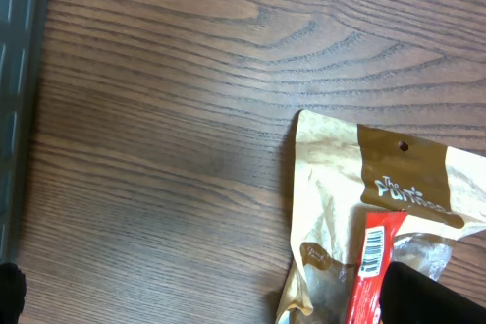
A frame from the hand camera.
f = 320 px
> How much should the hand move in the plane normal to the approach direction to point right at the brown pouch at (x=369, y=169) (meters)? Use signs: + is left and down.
[-0.116, 0.021]
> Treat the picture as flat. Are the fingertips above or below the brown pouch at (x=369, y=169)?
below
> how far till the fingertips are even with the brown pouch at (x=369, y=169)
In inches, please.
4.7
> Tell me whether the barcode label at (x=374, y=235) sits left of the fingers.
no
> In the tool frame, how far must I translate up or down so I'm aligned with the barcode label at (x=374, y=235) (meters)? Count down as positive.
0.052
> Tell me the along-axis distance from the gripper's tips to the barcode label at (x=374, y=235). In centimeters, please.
8.9
